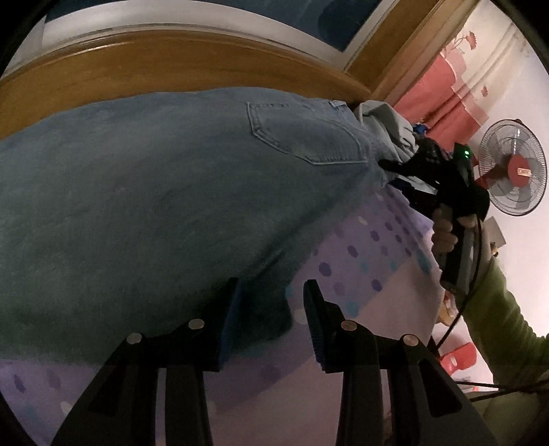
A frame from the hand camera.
the spot at pixel 165,247 → the spot at pixel 357,93 length (centimeters):
51.4
the spot at pixel 93,240 → the spot at pixel 373,99 length (centimeters):
61.8
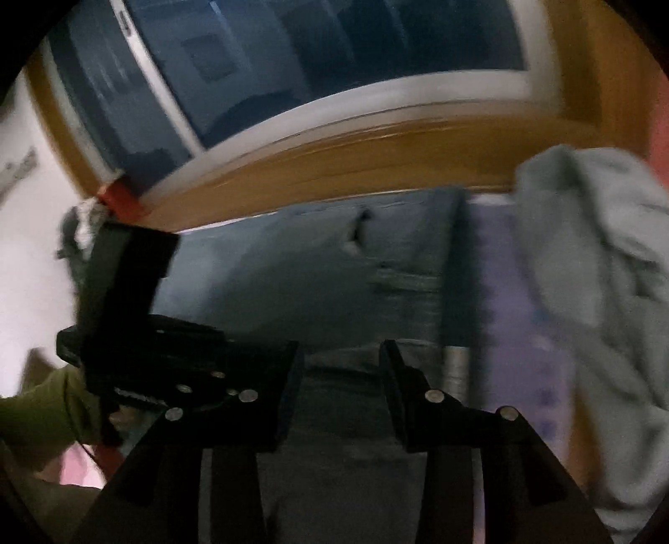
the spot at pixel 330,445 → the spot at pixel 472,144 length (centimeters):
29.7
the spot at pixel 156,134 → the spot at pixel 279,422 length (centimeters):
74.3
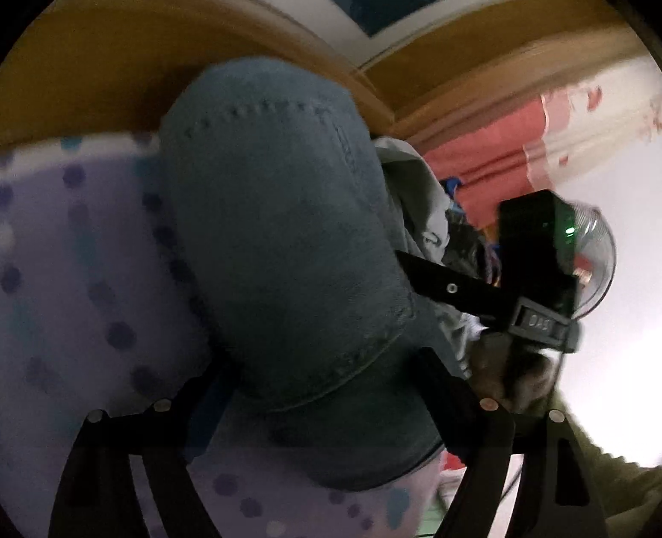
the spot at pixel 328,384 → the spot at pixel 281,140 length (centimeters):
8.7
the spot at pixel 157,356 → the spot at pixel 365,276 length (centimeters):
8.3
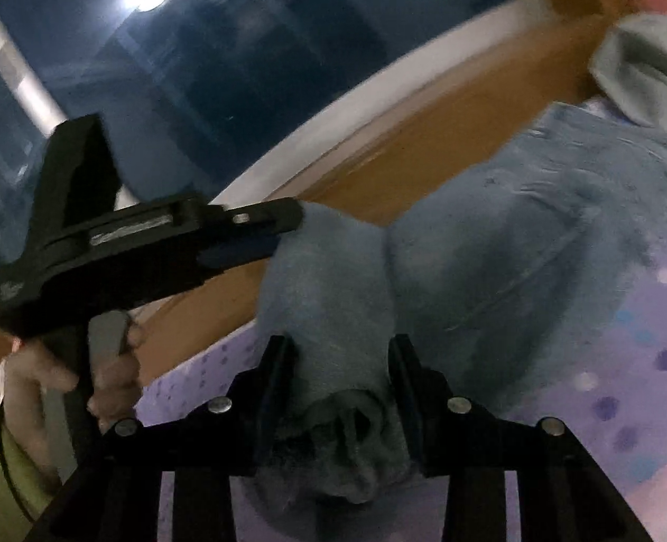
the spot at pixel 225,18 → the spot at pixel 214,27 length (centimeters):
2.2
the spot at pixel 170,168 → the spot at pixel 344,398 length (centimeters):
50.0
